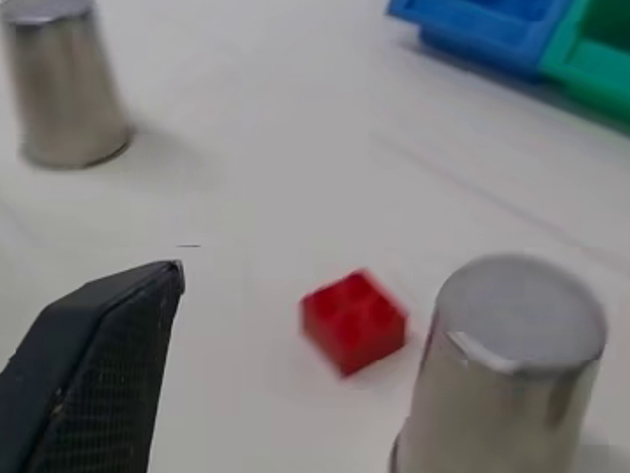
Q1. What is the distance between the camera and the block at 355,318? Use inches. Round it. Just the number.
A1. 11

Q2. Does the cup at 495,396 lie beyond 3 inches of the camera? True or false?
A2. True

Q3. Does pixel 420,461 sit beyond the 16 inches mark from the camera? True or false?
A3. False

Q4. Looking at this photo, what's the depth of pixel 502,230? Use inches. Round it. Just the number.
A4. 13

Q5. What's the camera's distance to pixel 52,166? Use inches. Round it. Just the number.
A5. 15

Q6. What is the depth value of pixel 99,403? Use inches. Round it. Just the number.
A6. 3

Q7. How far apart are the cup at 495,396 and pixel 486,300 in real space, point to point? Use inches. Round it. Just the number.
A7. 1

